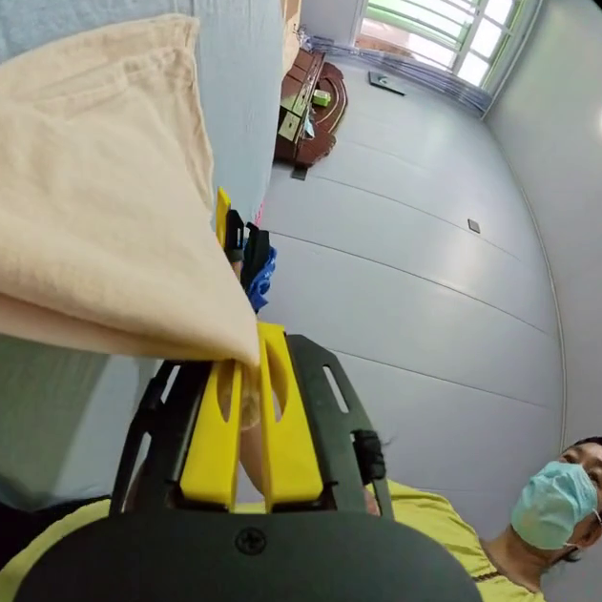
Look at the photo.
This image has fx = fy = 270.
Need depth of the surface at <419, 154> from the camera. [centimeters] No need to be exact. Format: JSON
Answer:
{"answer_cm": 286}
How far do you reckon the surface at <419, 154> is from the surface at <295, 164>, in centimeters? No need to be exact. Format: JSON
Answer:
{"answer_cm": 158}
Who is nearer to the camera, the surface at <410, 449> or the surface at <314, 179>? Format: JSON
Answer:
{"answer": "surface at <410, 449>"}
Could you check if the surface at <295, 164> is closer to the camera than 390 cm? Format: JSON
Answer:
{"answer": true}
